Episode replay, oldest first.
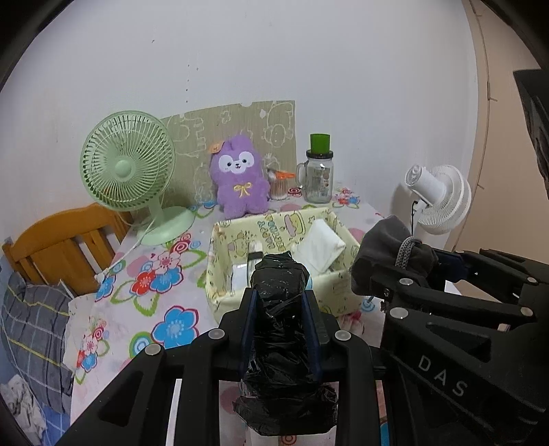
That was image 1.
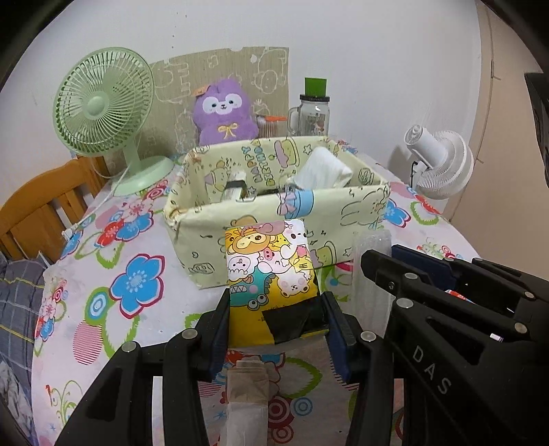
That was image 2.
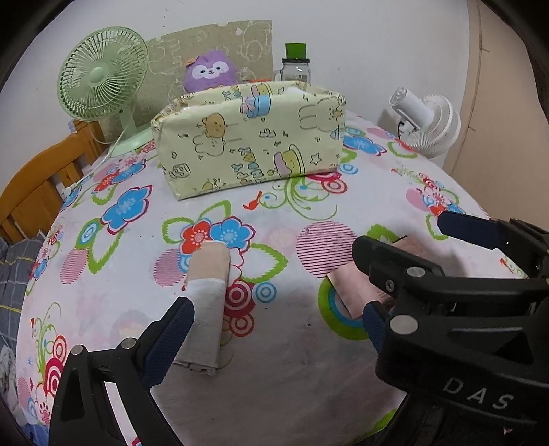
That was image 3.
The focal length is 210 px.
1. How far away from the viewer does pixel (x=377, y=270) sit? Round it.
approximately 0.08 m
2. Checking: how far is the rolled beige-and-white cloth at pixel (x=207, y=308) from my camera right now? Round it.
approximately 0.12 m
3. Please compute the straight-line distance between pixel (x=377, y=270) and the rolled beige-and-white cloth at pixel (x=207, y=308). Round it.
approximately 0.10 m
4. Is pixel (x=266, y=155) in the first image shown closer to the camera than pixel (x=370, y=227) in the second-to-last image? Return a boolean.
false
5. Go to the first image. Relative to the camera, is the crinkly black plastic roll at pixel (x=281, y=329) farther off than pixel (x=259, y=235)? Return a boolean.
false
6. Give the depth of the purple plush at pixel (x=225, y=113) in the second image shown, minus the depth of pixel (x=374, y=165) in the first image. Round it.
-0.30 m
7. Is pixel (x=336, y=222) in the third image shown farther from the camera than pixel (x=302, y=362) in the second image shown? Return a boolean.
true
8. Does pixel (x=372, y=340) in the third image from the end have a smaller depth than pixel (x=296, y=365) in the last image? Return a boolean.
false
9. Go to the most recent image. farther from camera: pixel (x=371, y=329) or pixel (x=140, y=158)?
pixel (x=140, y=158)
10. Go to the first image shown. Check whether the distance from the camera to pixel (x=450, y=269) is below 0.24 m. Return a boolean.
true
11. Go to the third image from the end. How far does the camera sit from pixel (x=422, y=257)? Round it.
approximately 0.10 m
